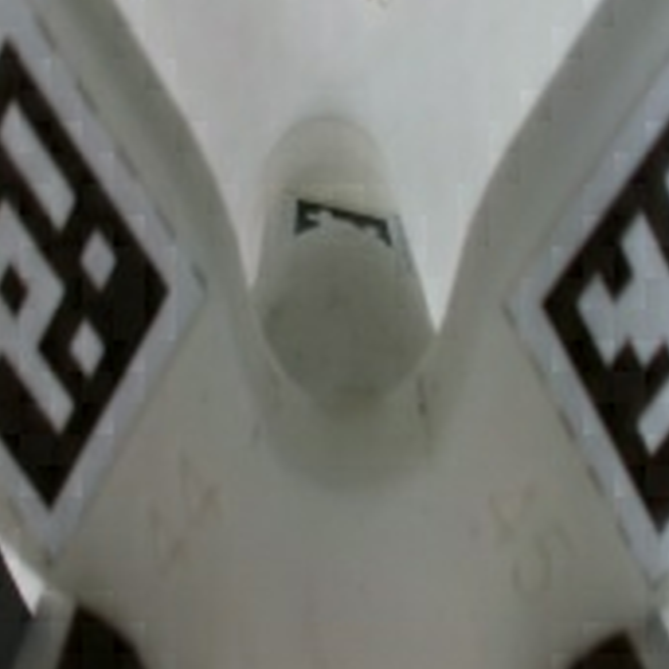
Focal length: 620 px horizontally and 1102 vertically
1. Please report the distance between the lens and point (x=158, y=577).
67 mm
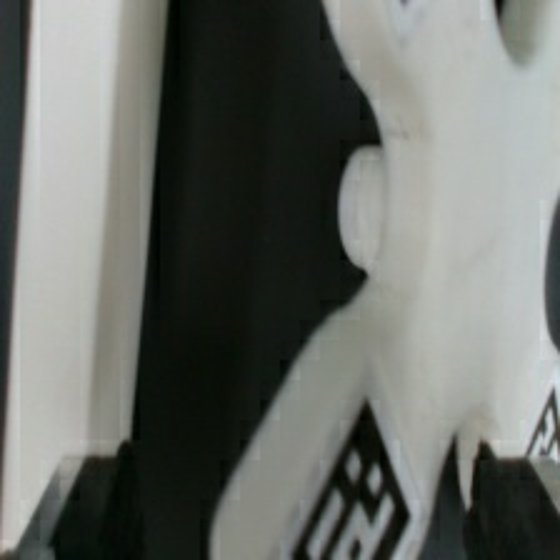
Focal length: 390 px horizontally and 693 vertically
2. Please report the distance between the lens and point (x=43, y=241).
93 mm
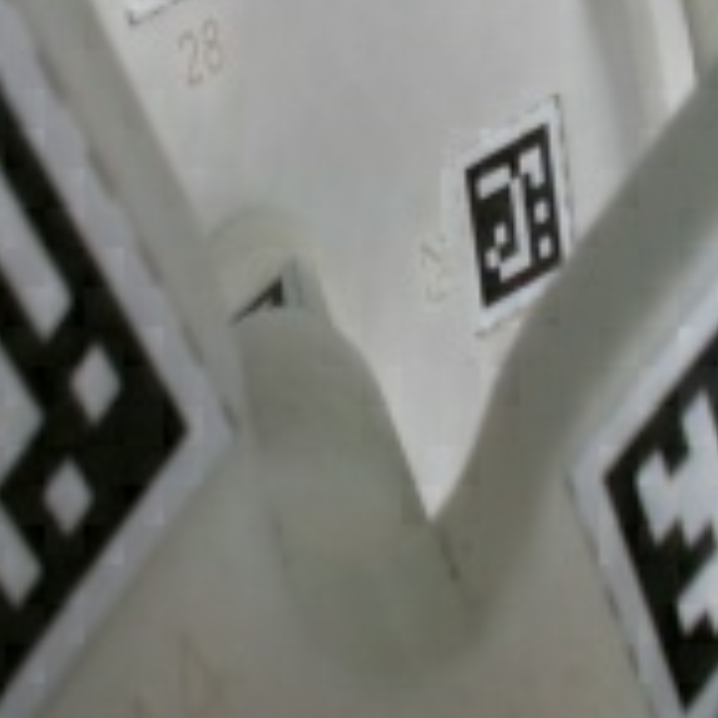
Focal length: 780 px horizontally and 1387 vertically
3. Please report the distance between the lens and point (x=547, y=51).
183 mm
